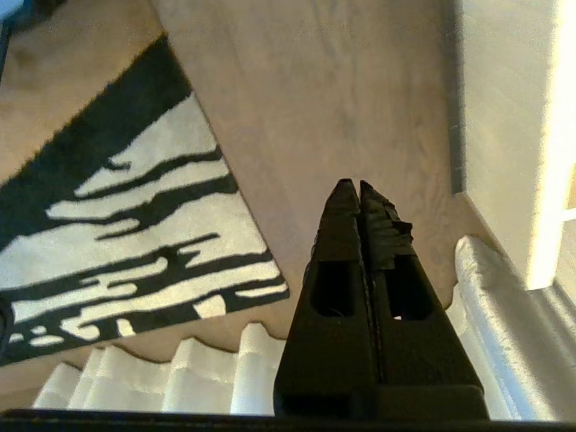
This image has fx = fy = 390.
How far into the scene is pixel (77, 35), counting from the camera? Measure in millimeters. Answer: 581 millimeters
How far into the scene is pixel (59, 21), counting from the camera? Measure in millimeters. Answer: 571 millimeters
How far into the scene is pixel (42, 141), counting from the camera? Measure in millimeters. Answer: 678 millimeters
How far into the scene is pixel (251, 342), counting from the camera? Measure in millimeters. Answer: 931 millimeters
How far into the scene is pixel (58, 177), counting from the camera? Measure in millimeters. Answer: 718 millimeters
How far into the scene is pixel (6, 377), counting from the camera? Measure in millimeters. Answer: 1060 millimeters
